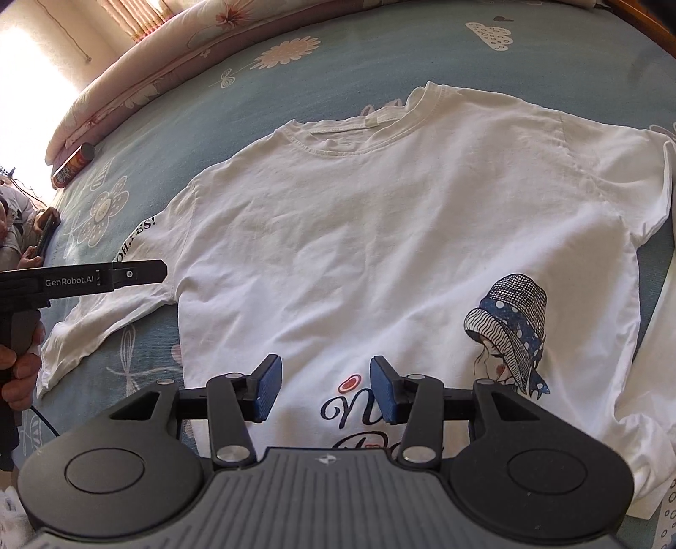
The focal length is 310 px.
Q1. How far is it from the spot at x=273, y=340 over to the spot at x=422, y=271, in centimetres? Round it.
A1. 12

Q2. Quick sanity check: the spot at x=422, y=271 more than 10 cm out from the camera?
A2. Yep.

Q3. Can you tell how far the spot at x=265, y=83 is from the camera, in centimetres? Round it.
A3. 44

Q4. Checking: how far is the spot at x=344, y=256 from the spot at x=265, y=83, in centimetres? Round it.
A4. 40

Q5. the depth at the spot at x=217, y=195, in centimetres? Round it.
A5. 35

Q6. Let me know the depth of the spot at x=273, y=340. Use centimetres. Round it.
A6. 21

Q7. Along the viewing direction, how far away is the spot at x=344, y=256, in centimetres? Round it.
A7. 25

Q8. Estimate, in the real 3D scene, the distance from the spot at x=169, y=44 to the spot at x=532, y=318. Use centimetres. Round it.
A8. 94

